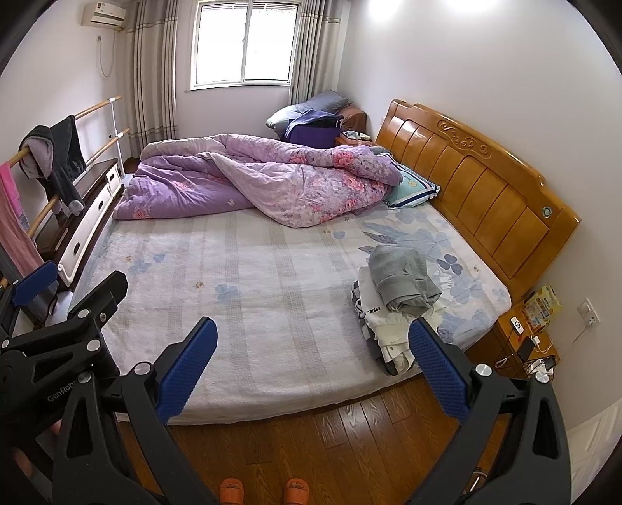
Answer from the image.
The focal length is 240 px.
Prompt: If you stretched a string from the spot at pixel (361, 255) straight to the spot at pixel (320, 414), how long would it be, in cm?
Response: 77.1

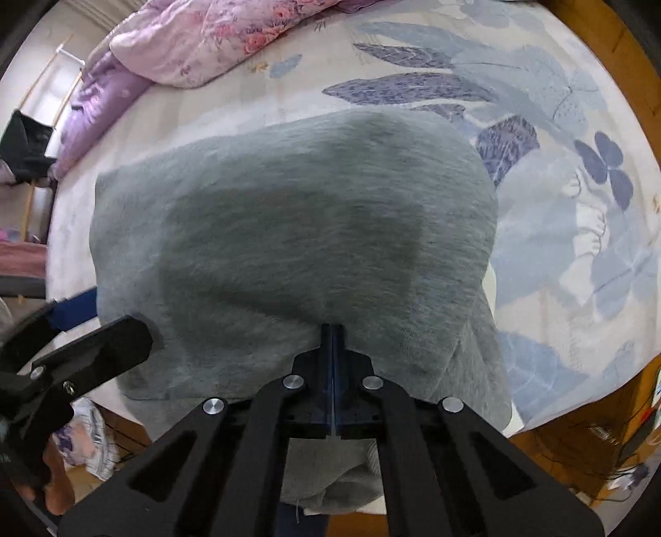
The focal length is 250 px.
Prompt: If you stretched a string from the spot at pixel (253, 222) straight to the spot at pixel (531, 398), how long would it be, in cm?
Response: 35.9

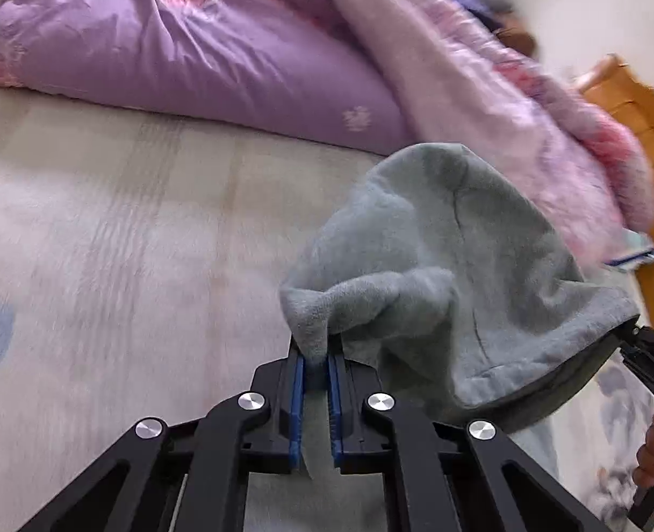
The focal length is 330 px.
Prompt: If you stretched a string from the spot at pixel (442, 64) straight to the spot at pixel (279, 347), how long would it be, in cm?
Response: 37.3

